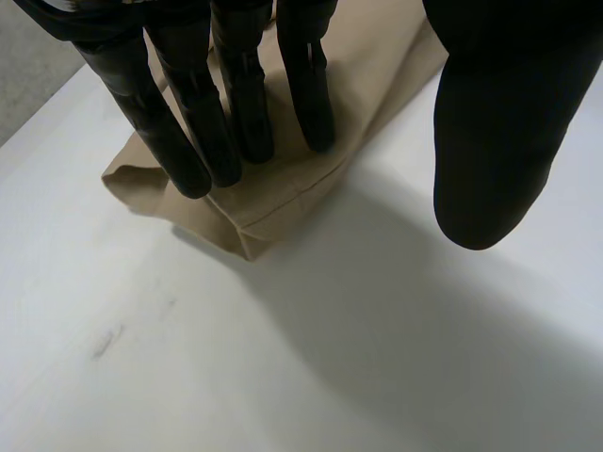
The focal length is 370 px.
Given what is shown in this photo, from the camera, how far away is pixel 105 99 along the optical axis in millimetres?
491

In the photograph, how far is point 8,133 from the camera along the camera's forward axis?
610 millimetres

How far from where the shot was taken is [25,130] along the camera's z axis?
582 millimetres

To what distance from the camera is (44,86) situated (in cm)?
61.3

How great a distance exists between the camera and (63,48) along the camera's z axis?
1.981 feet
